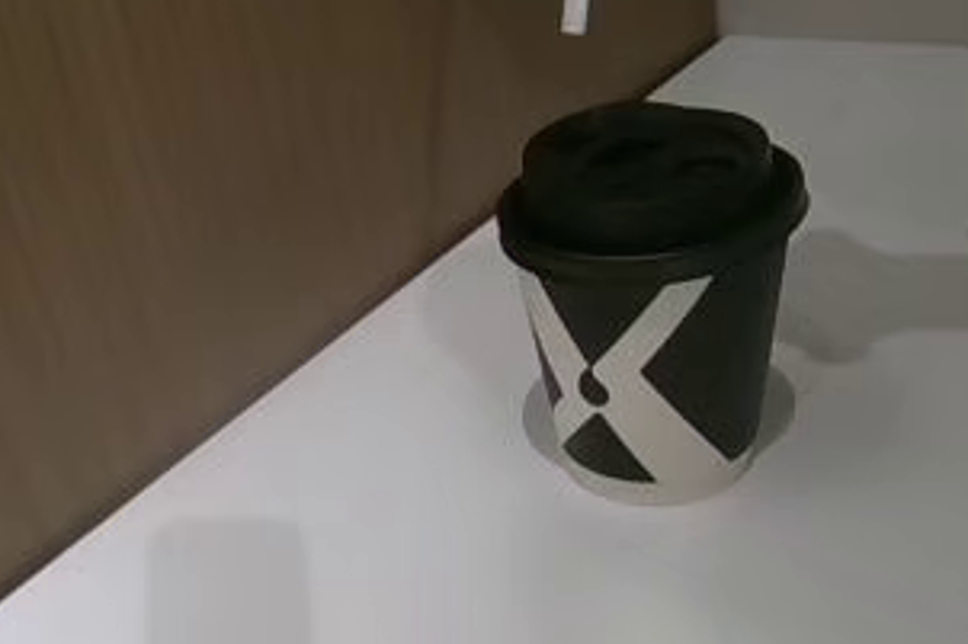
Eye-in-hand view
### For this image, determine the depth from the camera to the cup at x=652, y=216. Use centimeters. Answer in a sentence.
The camera is separated from the cup at x=652, y=216 by 34.7 centimeters.

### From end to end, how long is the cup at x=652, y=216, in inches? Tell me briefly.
At its longest, the cup at x=652, y=216 measures roughly 4.8 inches.

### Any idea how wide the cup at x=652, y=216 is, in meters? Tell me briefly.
The cup at x=652, y=216 has a width of 0.080 meters.

